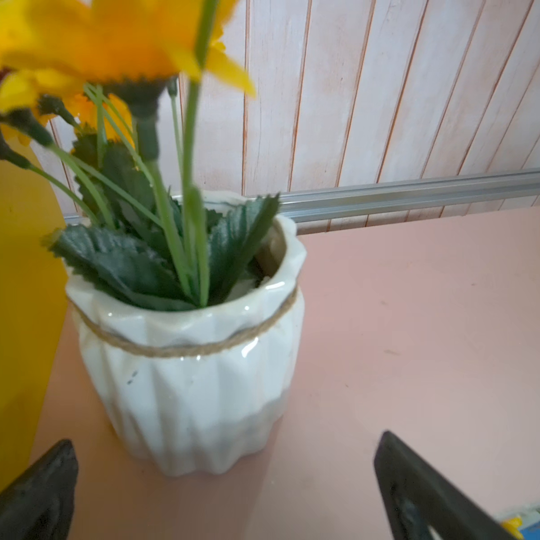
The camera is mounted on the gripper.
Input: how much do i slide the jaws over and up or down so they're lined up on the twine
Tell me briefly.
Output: Just 0.006 m right and 0.036 m up.
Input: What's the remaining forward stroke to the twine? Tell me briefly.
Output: 0.007 m along the approach axis.
